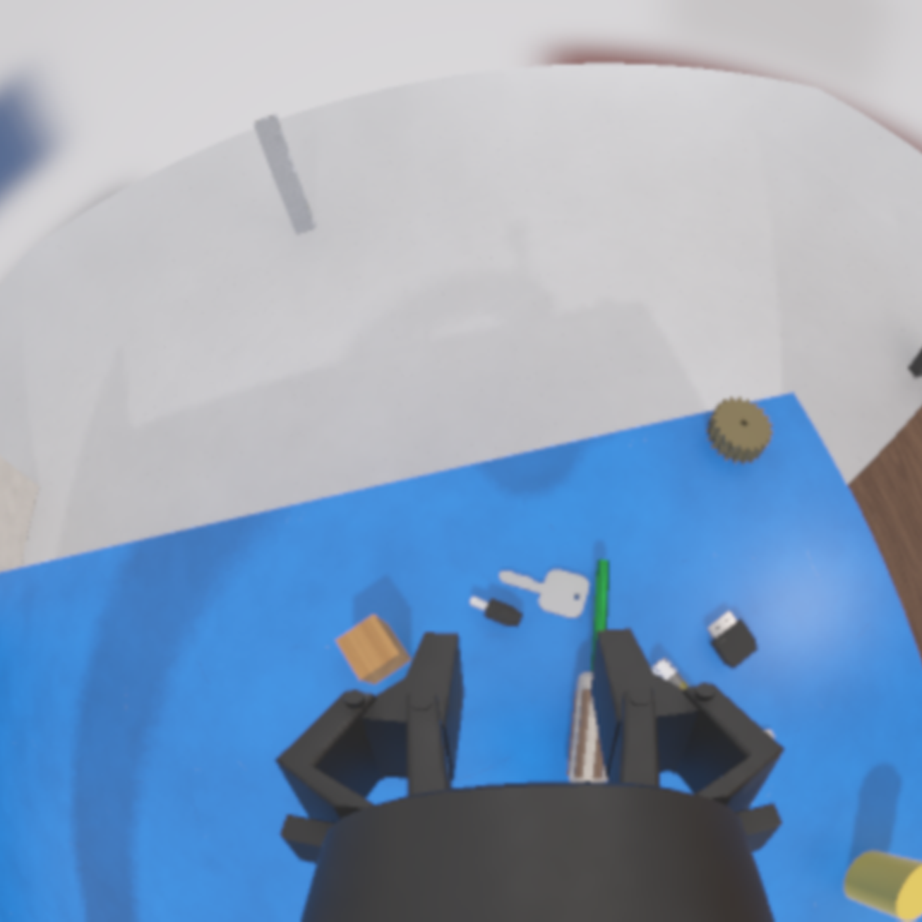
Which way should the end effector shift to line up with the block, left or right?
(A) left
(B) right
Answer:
A
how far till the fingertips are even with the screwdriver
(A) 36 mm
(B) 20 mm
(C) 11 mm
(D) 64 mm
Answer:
D
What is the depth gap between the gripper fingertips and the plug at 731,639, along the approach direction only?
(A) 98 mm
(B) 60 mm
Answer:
A
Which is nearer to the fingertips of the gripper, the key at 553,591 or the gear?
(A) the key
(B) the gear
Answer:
A
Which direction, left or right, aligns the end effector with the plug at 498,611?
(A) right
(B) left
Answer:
B
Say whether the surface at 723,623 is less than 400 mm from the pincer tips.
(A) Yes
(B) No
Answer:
A
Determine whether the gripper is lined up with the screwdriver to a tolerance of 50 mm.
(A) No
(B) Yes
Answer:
A
